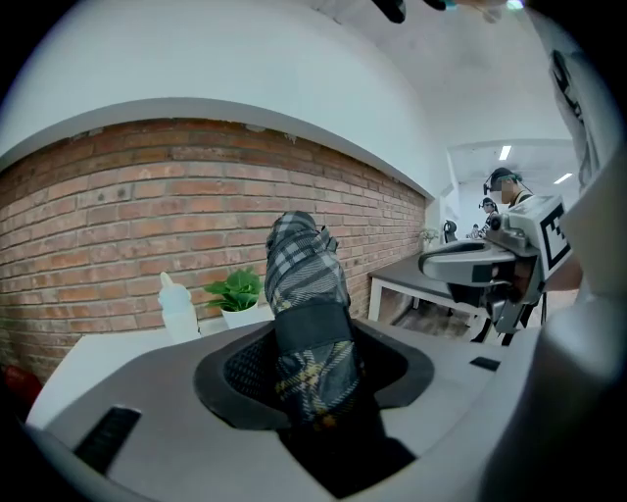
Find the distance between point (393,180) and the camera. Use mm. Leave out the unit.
1085
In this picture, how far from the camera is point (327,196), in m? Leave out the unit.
0.702
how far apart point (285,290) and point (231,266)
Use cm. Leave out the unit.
47.5
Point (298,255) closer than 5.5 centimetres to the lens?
no
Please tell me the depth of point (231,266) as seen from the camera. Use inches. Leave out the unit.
19.2
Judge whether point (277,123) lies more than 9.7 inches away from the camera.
yes
